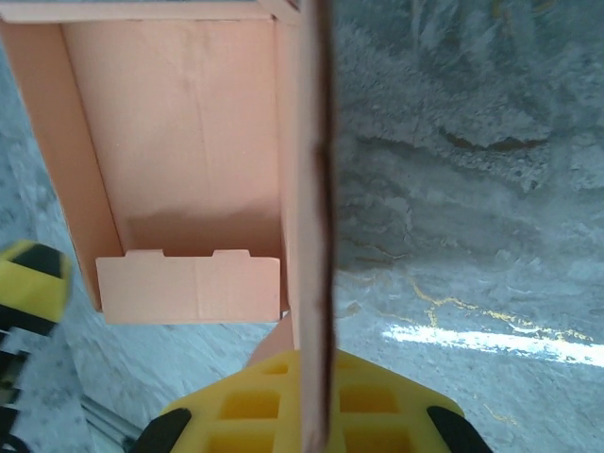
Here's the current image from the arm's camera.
Estimate the distance that separates the point at (49, 232) and the point at (215, 154). [m] Format: JSON -> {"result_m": 0.515}
Please report how much more distance separates the camera from the point at (49, 232) than from the point at (565, 387). [m] Format: JSON -> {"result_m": 0.421}
Which one's further back, the point at (215, 154) or the point at (545, 122)? Format: JSON -> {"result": "point at (215, 154)"}
What is the distance between the camera and the point at (562, 30) (m)? Format: JSON -> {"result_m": 0.123}
how far away is the point at (562, 30) from the point at (183, 204)
[m] Format: JSON -> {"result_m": 0.183}
Depth estimate for the point at (106, 226), please. [m] Format: JSON -> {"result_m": 0.202}
